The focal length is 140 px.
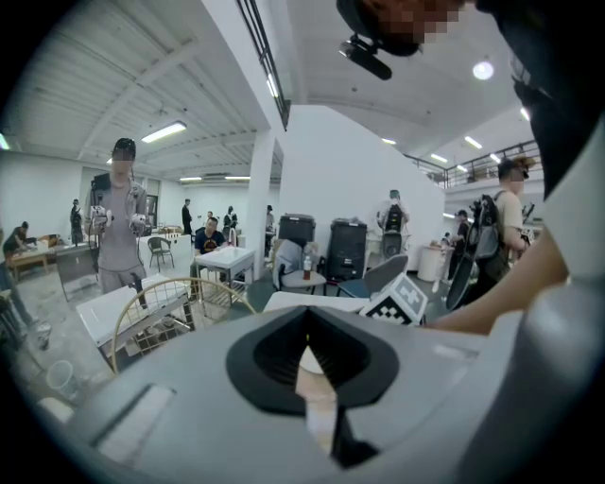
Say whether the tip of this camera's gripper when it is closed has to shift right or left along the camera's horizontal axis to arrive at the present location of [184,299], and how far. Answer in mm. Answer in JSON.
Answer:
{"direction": "left", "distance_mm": 822}

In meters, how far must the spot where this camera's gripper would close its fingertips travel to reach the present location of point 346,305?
0.557

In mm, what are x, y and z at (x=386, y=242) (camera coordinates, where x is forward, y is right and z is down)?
(2349, 1528, 144)

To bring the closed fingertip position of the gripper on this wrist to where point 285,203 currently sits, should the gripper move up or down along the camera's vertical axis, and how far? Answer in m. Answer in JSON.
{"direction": "up", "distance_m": 0.668}

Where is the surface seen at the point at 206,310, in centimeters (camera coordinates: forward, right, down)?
(142.4, -116.9, 93.5)

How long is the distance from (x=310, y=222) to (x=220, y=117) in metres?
2.261

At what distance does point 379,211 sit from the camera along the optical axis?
8.846 ft

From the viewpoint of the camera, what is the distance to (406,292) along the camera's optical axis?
175 millimetres

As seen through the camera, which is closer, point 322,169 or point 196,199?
point 322,169

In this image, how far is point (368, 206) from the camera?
8.866ft

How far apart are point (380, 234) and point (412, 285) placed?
285.8 cm

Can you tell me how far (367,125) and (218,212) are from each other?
729.9 centimetres

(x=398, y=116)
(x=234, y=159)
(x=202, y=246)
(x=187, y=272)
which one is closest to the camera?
(x=202, y=246)

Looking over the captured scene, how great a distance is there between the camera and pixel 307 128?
2.592 m

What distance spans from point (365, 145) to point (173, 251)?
5169mm

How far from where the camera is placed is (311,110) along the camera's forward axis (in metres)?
2.539

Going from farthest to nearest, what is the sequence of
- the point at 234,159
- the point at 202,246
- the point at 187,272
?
the point at 234,159
the point at 187,272
the point at 202,246

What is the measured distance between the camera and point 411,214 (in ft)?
8.695

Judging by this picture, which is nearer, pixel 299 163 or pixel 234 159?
pixel 299 163

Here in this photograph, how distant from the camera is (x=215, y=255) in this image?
1.515m

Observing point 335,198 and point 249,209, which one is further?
point 335,198

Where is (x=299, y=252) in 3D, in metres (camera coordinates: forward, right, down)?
(1.578, -0.031, 0.206)

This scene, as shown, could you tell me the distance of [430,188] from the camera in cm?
254.7

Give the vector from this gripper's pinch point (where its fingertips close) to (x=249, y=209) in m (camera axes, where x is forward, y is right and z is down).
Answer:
(1.841, -0.767, -0.416)

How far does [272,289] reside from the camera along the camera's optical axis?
1.873m

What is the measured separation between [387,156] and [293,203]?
228.4cm

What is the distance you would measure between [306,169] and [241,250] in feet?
6.418
